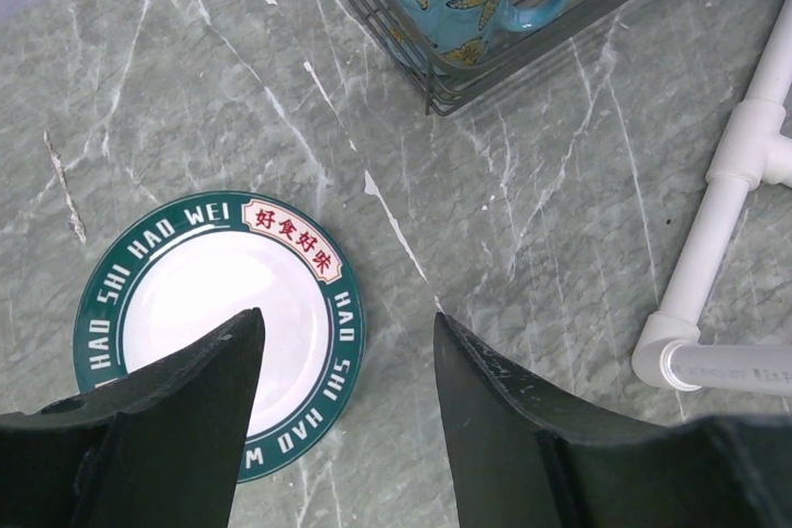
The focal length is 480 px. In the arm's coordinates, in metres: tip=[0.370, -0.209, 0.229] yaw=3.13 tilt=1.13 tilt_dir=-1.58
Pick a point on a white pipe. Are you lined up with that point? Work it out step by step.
White pipe: at (788, 371)
Where the gripper would land if lowered straight down: (357, 356)
Offset right in the picture ≈ 0.201 m
Offset up in the picture ≈ -0.012 m
Picture right, in the arm's axes = (cos(yaw), sin(yaw)) = (cos(3.13), sin(3.13)) = (-1.000, 0.012)
Picture up, in the arm's axes = (-sin(yaw), cos(yaw)) = (-0.012, -1.000)
Move = offset right × picture right + offset up × picture up = 0.201 × (-1.000, 0.012) + (-0.012) × (-0.012, -1.000) = (-0.201, 0.014) m
Goal = tip + move = (0.370, -0.209) + (-0.201, 0.014) = (0.169, -0.195) m
Length of the move = √((-0.201)² + 0.014²) = 0.201 m
Lined up (within 0.02 m)? 0.201 ≥ 0.02, so no
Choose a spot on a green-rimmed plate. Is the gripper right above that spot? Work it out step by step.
Green-rimmed plate: at (223, 253)
Where the gripper would land if lowered straight down: (357, 356)
Offset right in the picture ≈ -0.101 m
Offset up in the picture ≈ 0.074 m
Picture right, in the arm's axes = (cos(yaw), sin(yaw)) = (cos(3.13), sin(3.13)) = (-1.000, 0.012)
Picture up, in the arm's axes = (-sin(yaw), cos(yaw)) = (-0.012, -1.000)
Move = offset right × picture right + offset up × picture up = -0.101 × (-1.000, 0.012) + 0.074 × (-0.012, -1.000) = (0.100, -0.075) m
Goal = tip + move = (0.370, -0.209) + (0.100, -0.075) = (0.470, -0.284) m
Length of the move = √(0.100² + (-0.075)²) = 0.125 m
Lined up (within 0.02 m)? 0.125 ≥ 0.02, so no
